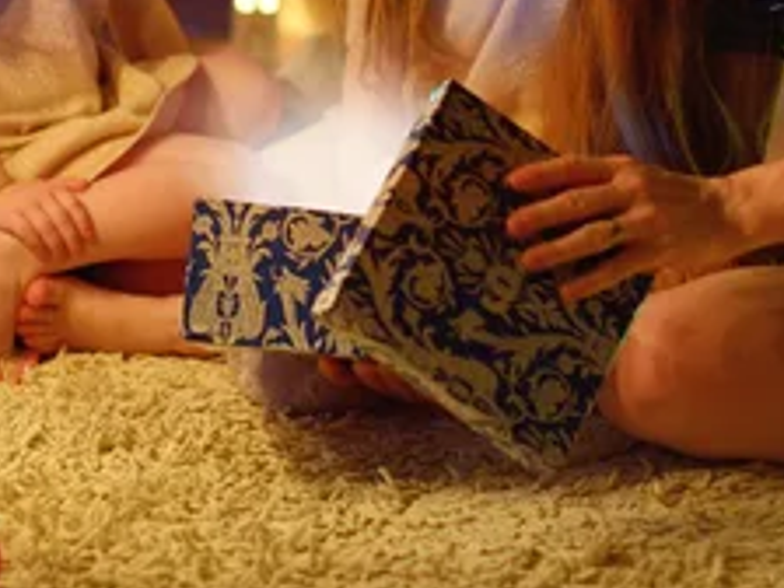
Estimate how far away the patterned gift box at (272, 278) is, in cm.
179.3
